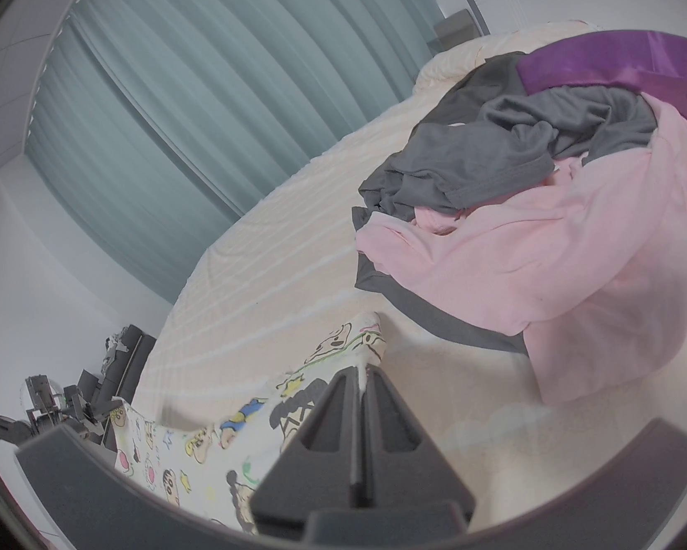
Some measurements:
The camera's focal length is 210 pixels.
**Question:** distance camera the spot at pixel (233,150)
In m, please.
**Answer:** It's roughly 1.089 m from the lens.

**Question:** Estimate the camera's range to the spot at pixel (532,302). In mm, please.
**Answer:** The depth is 89 mm.

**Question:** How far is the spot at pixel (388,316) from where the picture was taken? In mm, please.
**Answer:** I'd estimate 189 mm.

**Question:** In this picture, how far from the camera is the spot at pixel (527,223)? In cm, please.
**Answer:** Close to 9.4 cm.

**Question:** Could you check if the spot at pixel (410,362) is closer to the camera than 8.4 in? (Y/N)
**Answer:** Y

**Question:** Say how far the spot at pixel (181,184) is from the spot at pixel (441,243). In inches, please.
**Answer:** approx 65.7 in

